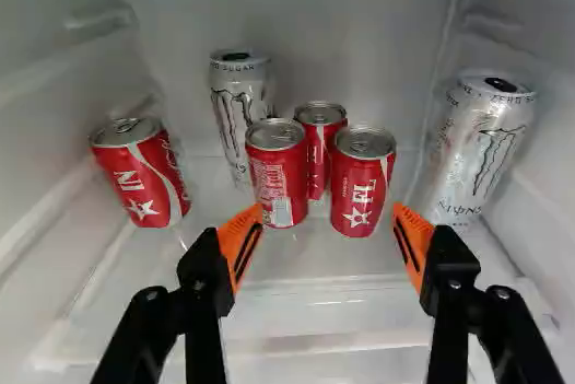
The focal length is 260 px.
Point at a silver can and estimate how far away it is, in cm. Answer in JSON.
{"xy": [481, 153], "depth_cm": 20.5}
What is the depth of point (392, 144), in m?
0.226
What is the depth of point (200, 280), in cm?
11.6
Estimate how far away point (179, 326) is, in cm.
10.9
